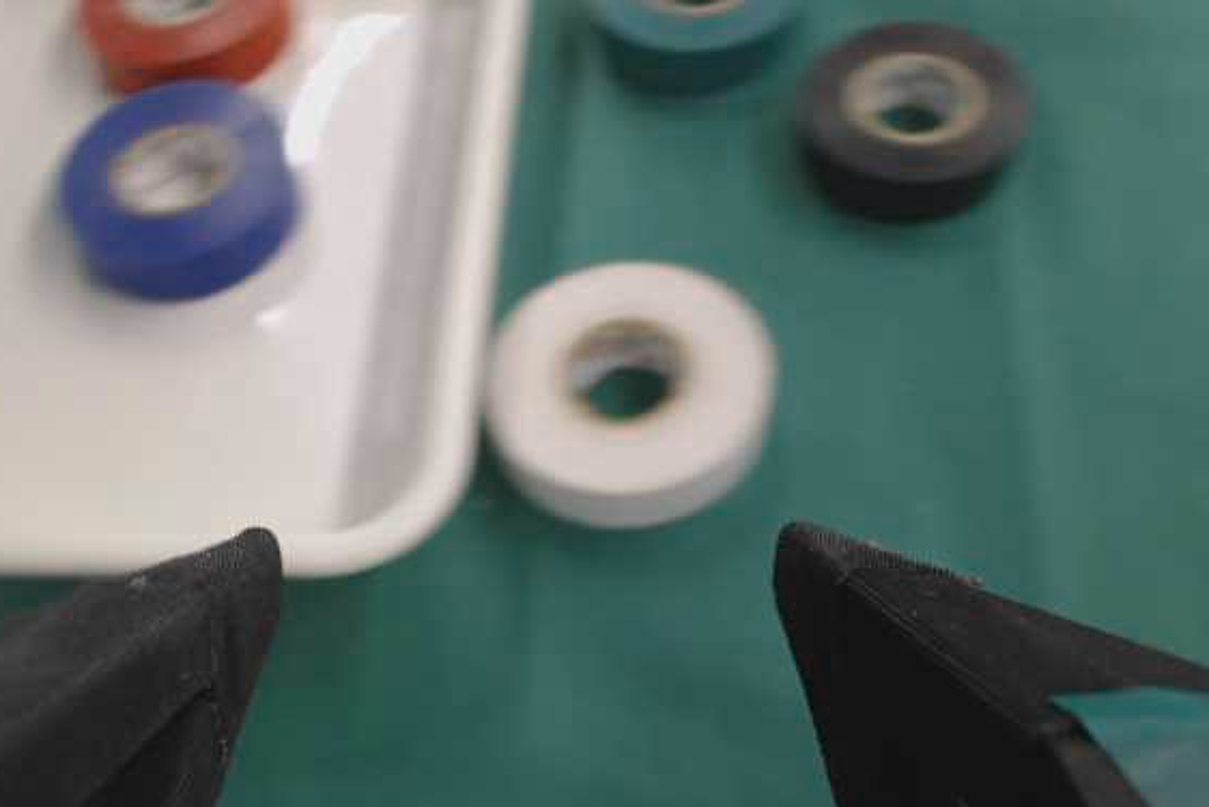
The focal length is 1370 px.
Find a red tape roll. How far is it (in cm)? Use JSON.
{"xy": [149, 41], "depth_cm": 45.2}
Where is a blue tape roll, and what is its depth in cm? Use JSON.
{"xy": [179, 192], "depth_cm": 43.0}
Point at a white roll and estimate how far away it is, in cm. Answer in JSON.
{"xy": [603, 472], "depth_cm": 35.2}
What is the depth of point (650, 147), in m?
0.434
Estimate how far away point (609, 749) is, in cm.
33.5
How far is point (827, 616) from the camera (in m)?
0.146
